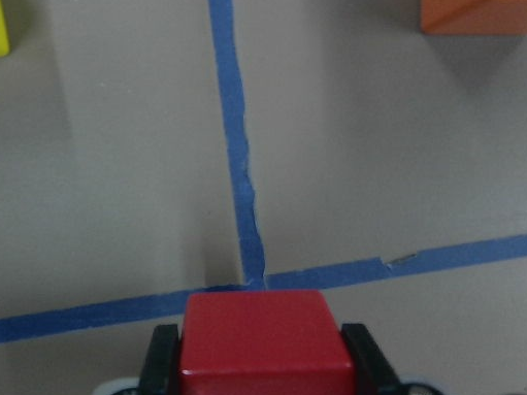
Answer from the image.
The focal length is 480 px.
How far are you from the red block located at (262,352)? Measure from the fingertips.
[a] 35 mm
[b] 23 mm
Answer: b
